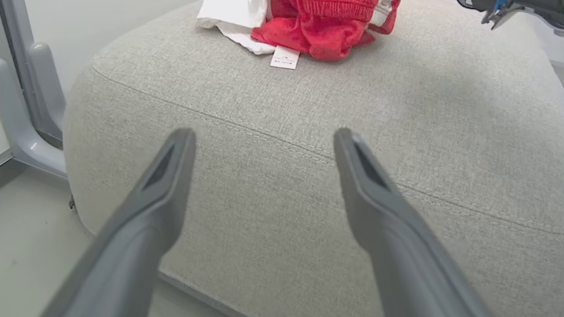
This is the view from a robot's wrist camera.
point (43, 241) or the small white tag near (284, 57) farther away: point (43, 241)
point (202, 76) camera range: 34.9 cm
distance the small white tag near (284, 57) to point (484, 270): 24.9 cm
nearest to cam (point (322, 240)|point (80, 97)): point (322, 240)
estimated 3D distance, point (361, 278) to point (322, 240): 4.4 cm
camera range gap point (325, 82) over point (484, 270): 7.1 cm
point (361, 278) distance to camera: 31.1 cm
estimated 3D distance, point (43, 241) to point (80, 97): 33.4 cm
